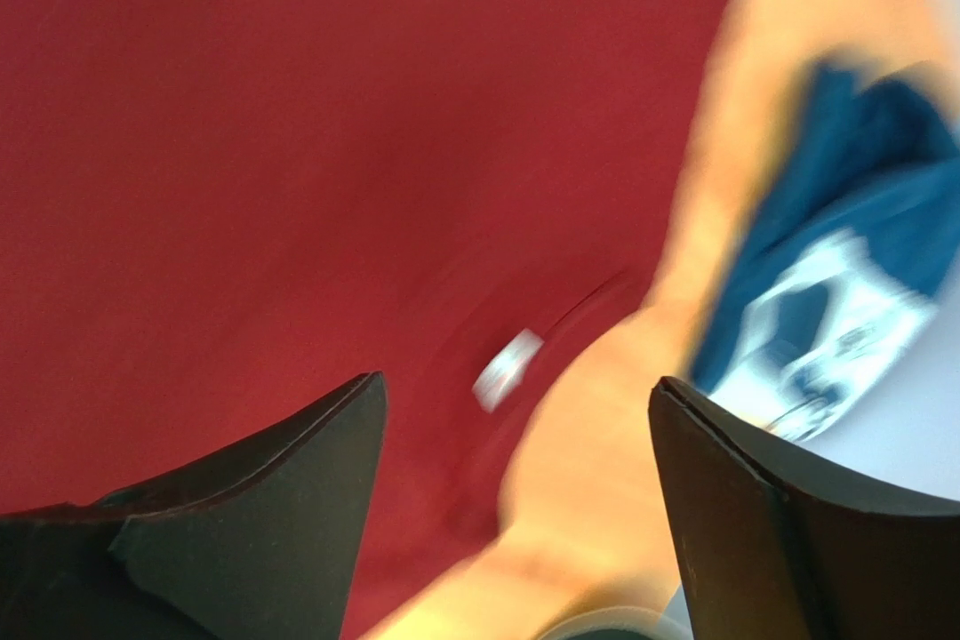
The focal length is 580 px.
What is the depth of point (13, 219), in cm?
17.6
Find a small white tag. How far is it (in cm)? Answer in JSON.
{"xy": [500, 379], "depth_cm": 28.1}
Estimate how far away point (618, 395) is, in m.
0.328
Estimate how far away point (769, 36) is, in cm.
29.6
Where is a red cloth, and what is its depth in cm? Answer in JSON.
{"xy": [301, 192], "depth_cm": 21.2}
